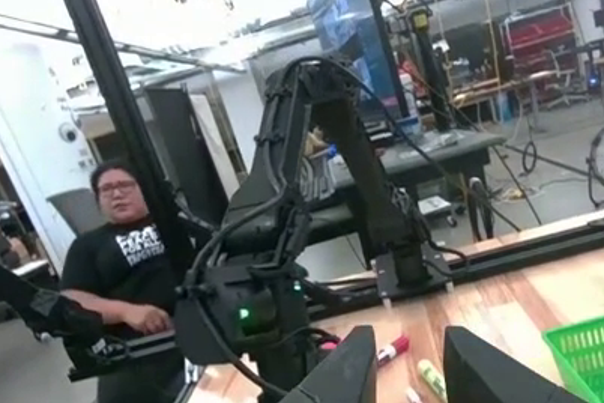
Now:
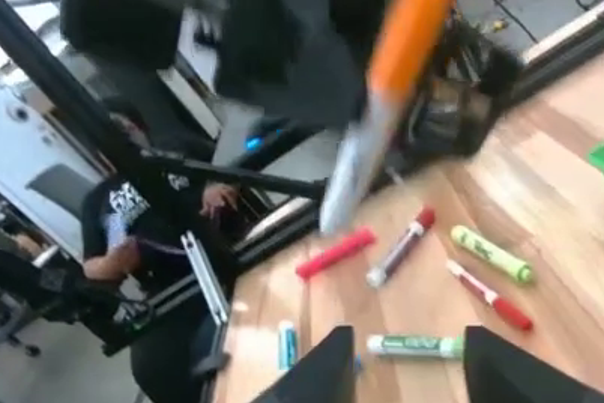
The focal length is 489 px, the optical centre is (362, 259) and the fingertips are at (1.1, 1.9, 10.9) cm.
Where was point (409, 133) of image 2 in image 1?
[411, 265]
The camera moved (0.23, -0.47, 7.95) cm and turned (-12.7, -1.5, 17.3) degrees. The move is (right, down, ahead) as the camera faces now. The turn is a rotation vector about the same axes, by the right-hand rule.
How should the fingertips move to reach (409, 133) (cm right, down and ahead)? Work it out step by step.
Same point in image 1: (411, 265)
Lens distortion: small
With the camera's turn undone = (411, 265) rotated by (12.7, 1.5, -17.3) degrees = (408, 139)
Parallax in y = 139 - 133 = 6 px, too small to triangulate
Estimated depth ≈ 23.5 cm
Right of the camera = (x - centre x) · depth / focal length = (409 - 362) · 23.5 / 489 = 2.3 cm
Down from the camera = (y - centre y) · depth / focal length = (133 - 259) · 23.5 / 489 = -6.1 cm
Offset = (right, down, depth) - fingertips = (2.3, -6.1, 23.5) - (1.1, 1.9, 10.9) = (1.2, -8.0, 12.6) cm
Between the fingers? no
